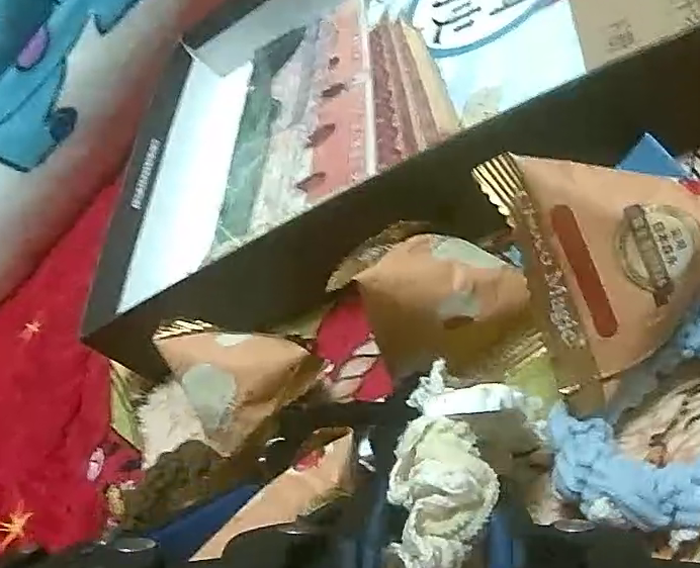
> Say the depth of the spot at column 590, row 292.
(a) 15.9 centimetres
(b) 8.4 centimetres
a
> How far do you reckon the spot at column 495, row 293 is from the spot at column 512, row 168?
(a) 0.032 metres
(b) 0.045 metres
b
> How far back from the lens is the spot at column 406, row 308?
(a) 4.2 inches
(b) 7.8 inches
b
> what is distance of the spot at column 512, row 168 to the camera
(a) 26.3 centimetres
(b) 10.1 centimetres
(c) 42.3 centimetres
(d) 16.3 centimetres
d
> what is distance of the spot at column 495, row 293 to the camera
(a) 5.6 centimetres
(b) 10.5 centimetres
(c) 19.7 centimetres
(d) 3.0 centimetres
c
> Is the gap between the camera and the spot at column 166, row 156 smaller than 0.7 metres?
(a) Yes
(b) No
a
